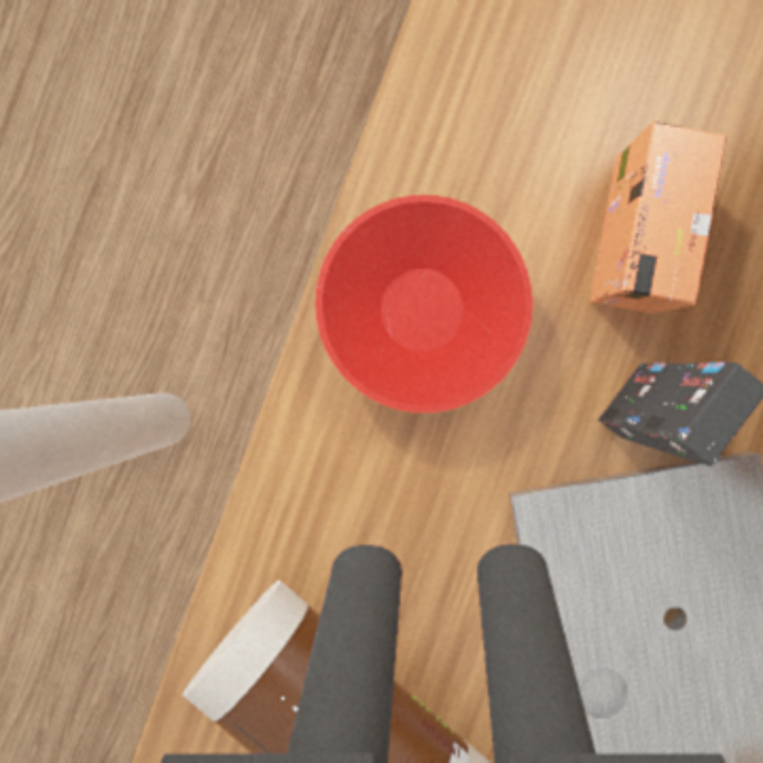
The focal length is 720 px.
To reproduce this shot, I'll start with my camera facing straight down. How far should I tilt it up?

2 degrees

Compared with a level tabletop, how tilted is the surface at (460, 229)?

56 degrees

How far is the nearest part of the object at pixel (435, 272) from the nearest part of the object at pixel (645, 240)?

3cm

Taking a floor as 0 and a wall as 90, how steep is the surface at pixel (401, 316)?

0 degrees

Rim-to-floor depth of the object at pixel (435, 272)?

3cm

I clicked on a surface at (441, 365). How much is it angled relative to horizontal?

51 degrees

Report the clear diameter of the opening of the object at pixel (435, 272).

8cm

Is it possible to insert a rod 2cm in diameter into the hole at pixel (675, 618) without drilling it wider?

no

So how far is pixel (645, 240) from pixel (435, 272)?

9cm

